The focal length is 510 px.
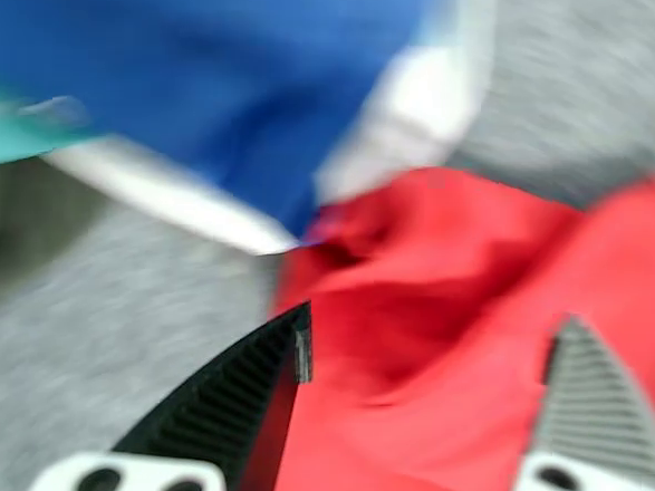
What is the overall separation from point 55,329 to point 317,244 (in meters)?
0.10

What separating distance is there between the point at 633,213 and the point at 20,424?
237 millimetres

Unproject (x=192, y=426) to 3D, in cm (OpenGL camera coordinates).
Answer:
(-2.3, -3.1, -8.7)

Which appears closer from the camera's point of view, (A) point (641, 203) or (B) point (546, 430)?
(B) point (546, 430)

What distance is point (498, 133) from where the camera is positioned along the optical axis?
0.18 meters

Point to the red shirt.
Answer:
(450, 288)

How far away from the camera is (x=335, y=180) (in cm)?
17.2

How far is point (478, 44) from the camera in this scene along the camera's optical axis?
0.575ft

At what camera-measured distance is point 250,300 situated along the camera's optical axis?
0.616 ft

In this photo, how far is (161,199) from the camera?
165 millimetres

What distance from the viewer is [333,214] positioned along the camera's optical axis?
6.91 inches

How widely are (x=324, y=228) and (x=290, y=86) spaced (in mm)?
50

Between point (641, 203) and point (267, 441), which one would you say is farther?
point (641, 203)

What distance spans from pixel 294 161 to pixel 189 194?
38 millimetres

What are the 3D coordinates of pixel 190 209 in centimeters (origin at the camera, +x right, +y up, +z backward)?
(-4.5, 1.2, -16.5)

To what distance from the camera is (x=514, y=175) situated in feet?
0.59

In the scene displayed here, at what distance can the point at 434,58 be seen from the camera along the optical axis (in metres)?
0.16

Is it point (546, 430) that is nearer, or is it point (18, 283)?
point (546, 430)
